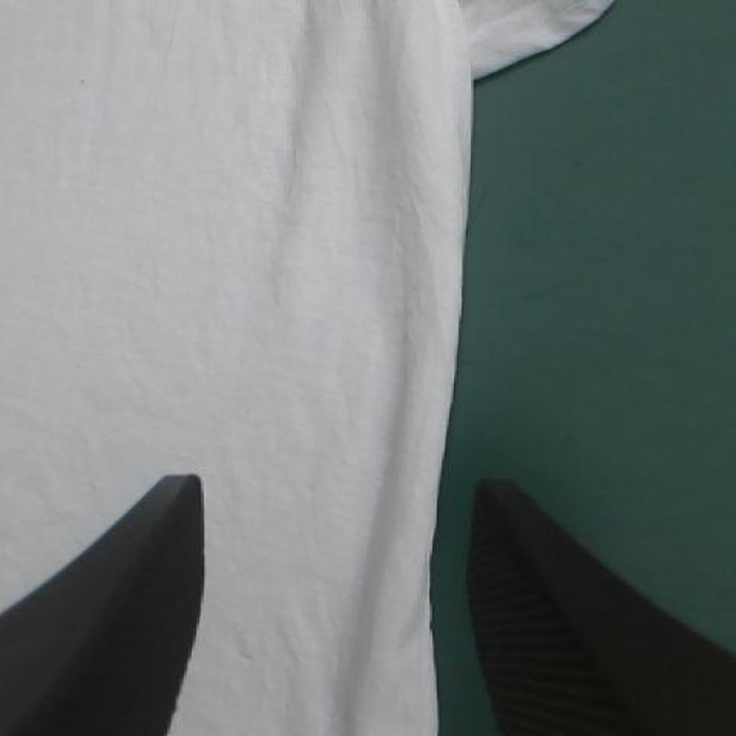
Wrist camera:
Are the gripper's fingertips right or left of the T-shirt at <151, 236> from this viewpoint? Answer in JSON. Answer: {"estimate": "right"}
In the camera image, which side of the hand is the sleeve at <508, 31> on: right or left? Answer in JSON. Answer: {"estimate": "right"}
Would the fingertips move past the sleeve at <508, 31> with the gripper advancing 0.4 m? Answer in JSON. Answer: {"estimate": true}
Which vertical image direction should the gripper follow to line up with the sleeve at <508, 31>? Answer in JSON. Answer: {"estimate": "up"}
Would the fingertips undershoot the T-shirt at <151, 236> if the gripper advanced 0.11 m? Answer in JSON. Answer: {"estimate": true}
